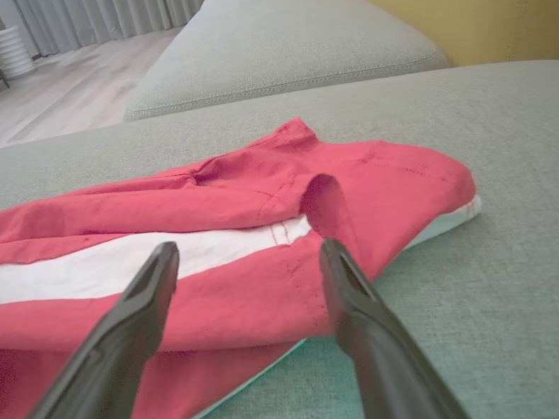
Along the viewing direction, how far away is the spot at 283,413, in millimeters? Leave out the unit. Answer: 130
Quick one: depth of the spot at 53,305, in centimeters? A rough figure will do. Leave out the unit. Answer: 14
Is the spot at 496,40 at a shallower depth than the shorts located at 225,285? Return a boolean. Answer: False
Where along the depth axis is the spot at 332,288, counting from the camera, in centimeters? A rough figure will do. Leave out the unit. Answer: 9
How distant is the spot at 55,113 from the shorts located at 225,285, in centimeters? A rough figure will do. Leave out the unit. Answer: 207
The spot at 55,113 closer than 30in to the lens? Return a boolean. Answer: False
